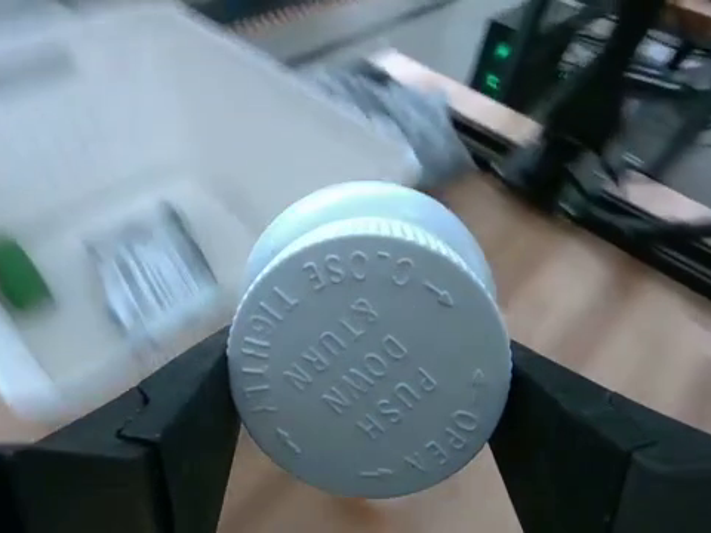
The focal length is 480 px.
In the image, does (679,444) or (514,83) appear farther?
(514,83)

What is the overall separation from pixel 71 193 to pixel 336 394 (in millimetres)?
563

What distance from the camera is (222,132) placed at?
1.716 feet

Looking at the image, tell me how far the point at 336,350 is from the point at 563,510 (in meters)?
0.042

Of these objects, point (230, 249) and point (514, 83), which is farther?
point (514, 83)

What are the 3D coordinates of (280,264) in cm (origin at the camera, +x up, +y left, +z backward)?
(0.0, 1.3, -8.1)

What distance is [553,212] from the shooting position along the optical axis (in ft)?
2.221

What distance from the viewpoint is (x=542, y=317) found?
0.561 m

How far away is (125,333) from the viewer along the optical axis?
424mm

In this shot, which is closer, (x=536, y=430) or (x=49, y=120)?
(x=536, y=430)

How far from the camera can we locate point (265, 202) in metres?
0.532

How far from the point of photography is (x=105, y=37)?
469 millimetres

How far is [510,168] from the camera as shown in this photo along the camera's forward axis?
0.683 m

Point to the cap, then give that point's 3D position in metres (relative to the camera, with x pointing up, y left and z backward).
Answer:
(372, 356), at (-0.016, -0.003, -0.084)

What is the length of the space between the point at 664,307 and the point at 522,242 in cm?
17.9

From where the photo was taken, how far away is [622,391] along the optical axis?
0.512 meters

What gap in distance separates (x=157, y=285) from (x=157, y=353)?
0.246 metres

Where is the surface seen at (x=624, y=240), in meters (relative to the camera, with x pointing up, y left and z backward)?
(0.033, -0.346, -0.644)
